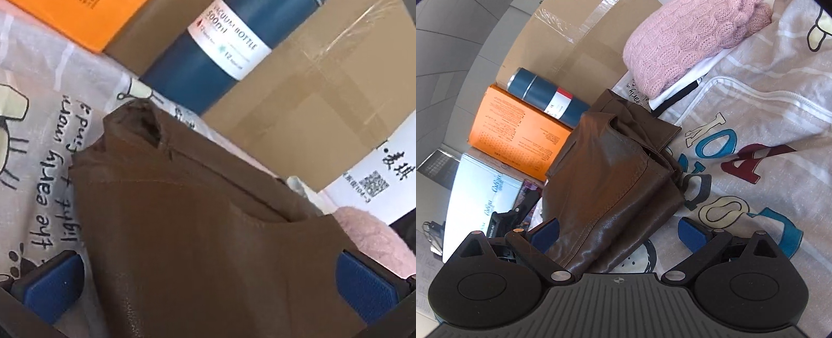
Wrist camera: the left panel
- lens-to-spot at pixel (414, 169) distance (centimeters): 67.9
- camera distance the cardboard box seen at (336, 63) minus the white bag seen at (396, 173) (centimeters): -24.1
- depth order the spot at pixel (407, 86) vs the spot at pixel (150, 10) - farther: spot at pixel (407, 86)
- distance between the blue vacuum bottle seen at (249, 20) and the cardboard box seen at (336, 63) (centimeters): 20.1
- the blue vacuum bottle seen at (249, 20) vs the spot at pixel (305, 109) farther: spot at pixel (305, 109)
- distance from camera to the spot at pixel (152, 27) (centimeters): 33.6
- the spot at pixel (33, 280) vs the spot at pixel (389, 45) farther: spot at pixel (389, 45)
